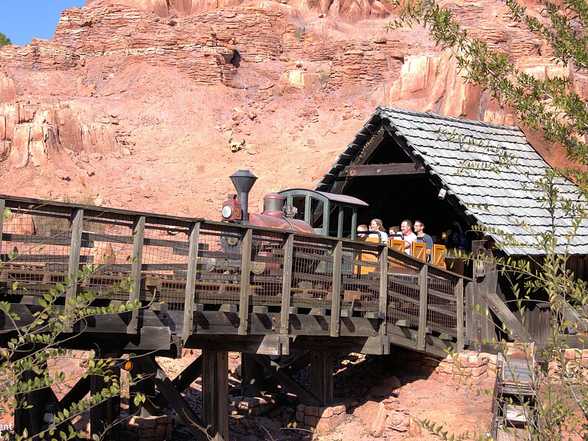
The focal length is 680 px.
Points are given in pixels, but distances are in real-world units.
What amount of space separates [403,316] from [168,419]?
13.4 ft

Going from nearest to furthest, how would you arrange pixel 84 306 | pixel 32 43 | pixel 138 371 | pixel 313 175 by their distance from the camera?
pixel 84 306
pixel 138 371
pixel 313 175
pixel 32 43

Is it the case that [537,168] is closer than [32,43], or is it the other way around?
[537,168]

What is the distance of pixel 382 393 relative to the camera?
36.8 feet

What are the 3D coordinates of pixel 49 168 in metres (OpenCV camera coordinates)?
(-8.89, -1.88, 24.66)

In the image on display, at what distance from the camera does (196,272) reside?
7447 millimetres

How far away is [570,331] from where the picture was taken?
1128 cm

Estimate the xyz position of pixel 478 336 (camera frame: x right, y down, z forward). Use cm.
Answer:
(313, 197, 1148)

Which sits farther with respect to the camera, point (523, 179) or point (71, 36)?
point (71, 36)

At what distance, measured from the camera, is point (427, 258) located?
12.4m

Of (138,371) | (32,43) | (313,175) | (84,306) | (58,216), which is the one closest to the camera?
(84,306)

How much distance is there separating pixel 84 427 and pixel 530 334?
786 centimetres

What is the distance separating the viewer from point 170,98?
33356 millimetres

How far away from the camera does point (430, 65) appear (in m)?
29.2

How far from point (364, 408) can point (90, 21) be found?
116 feet

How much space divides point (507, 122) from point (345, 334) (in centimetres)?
1436

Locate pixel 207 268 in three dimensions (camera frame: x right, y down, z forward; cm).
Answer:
(-104, 58, 820)

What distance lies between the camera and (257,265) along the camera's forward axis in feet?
27.0

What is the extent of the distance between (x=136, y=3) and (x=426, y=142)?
111ft

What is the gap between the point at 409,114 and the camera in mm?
12980

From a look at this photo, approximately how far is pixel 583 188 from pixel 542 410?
1.53 metres

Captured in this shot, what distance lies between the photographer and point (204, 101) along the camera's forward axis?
33.4 metres
